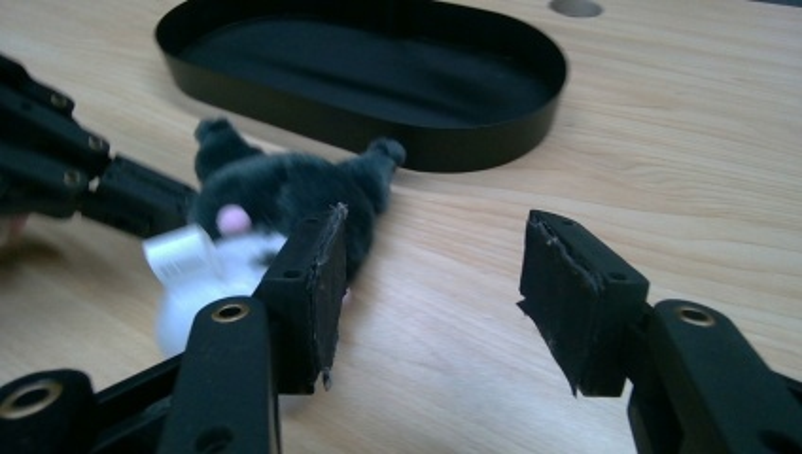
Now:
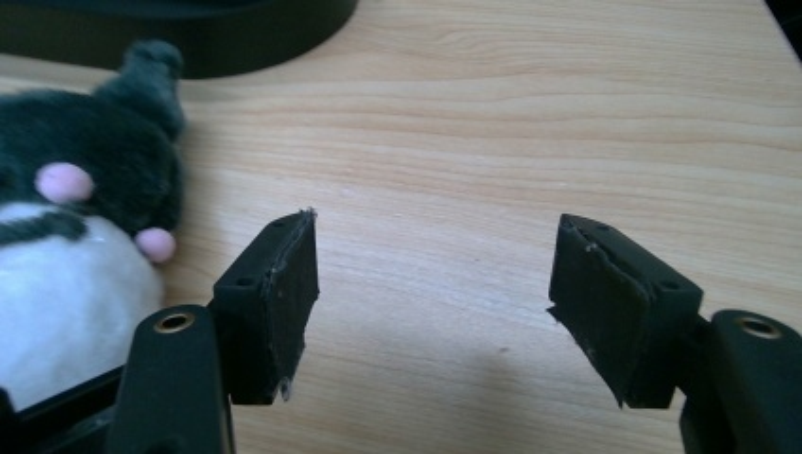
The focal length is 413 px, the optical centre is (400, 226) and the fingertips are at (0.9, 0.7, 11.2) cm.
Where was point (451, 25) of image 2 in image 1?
[639, 158]
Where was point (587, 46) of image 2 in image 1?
[783, 200]
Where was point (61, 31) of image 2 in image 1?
[332, 121]
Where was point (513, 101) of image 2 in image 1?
[704, 242]
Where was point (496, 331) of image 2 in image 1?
out of view
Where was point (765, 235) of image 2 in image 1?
out of view
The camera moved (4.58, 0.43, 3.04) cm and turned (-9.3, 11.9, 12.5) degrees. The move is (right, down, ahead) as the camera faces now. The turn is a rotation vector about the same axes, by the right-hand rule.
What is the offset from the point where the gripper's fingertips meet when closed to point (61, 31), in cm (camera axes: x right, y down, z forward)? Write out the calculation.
Match in image 1: (332, 121)
Lens distortion: small
Corrected for the turn = (332, 121) rotated by (9.3, -11.9, -12.5) degrees = (201, 66)
Shift in x = 201 - 61 = 140 px
Pixels from centre = 201 - 400 = -199 px
Depth = (focal length × move right - pixels from centre × move ahead) / shift = (413 × 4.58 - (-199) × 3.04) / 140 = (1891.54 - (-604.96)) / 140 = 2496.5 / 140 = 17.8 cm
Right of the camera ≈ -14.7 cm
Down from the camera ≈ -8.6 cm
Offset = (right, down, depth) - fingertips = (-14.7, -8.6, 17.8) - (0.9, 0.7, 11.2) = (-15.6, -9.3, 6.6) cm
Would closing now pinch that exact spot? no
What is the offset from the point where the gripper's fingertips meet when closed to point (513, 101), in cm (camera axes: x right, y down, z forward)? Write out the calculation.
Match in image 1: (704, 242)
Lens distortion: small
Corrected for the turn = (704, 242) rotated by (9.3, -11.9, -12.5) degrees = (582, 126)
Shift in x = 582 - 513 = 69 px
Pixels from centre = 582 - 400 = 182 px
Depth = (focal length × move right - pixels from centre × move ahead) / shift = (413 × 4.58 - 182 × 3.04) / 69 = (1891.54 - 553.28) / 69 = 1338.26 / 69 = 19.4 cm
Right of the camera = (x - centre x) × depth / focal length = (513 - 400) × 19.4 / 413 = 5.3 cm
Down from the camera = (y - centre y) × depth / focal length = (101 - 226) × 19.4 / 413 = -5.9 cm
Offset = (right, down, depth) - fingertips = (5.3, -5.9, 19.4) - (0.9, 0.7, 11.2) = (4.4, -6.6, 8.2) cm
Would closing now pinch that exact spot? no
